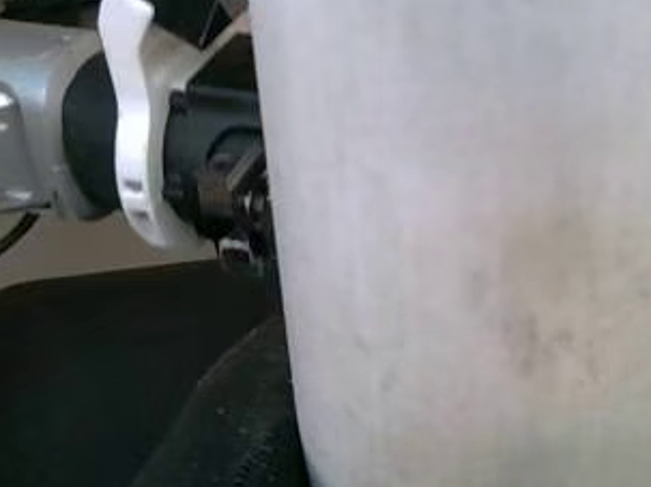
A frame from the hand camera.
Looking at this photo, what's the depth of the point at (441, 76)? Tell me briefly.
Roughly 52 mm from the viewpoint.
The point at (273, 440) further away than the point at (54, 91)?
nope
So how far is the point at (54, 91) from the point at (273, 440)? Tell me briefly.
About 196 mm apart.
